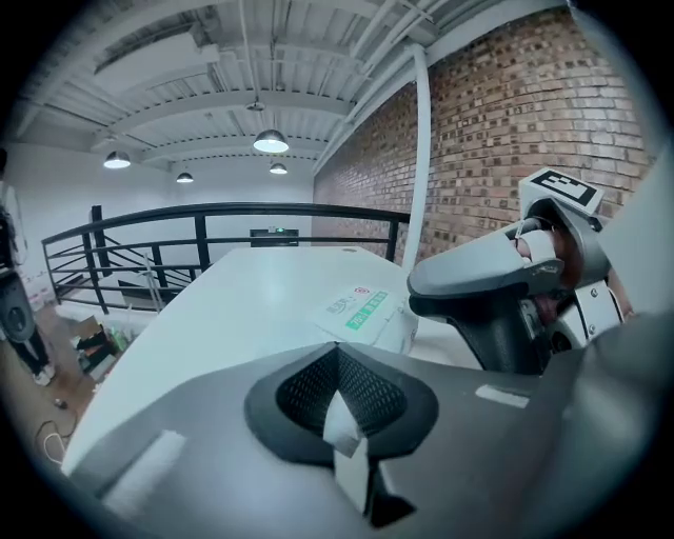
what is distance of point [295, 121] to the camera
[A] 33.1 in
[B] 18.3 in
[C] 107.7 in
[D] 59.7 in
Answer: C
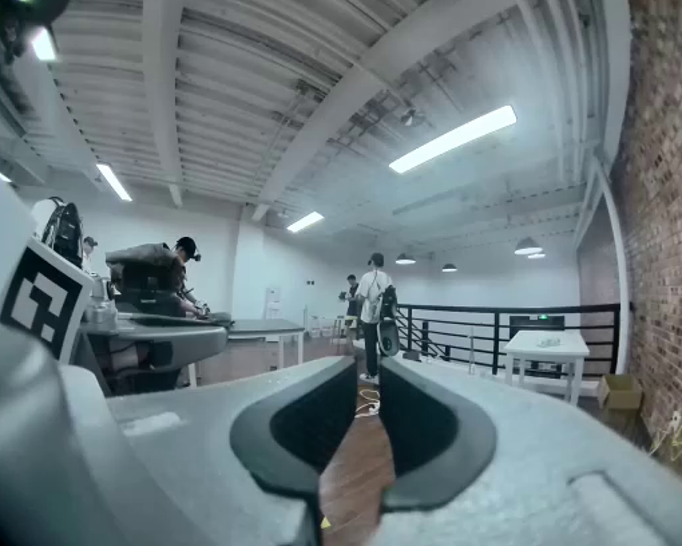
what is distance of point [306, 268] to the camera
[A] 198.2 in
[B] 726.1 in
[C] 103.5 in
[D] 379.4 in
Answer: A
